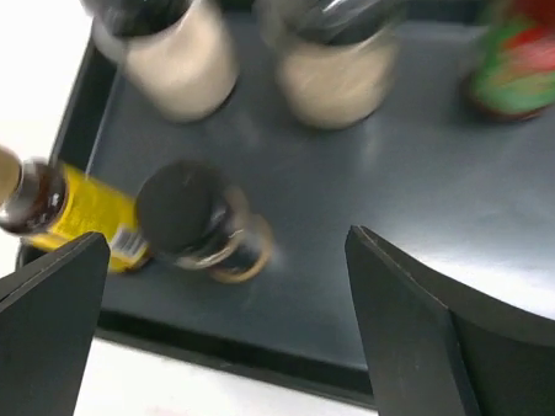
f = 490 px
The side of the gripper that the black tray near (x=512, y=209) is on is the right.
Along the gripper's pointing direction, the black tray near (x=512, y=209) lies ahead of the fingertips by 76 mm.
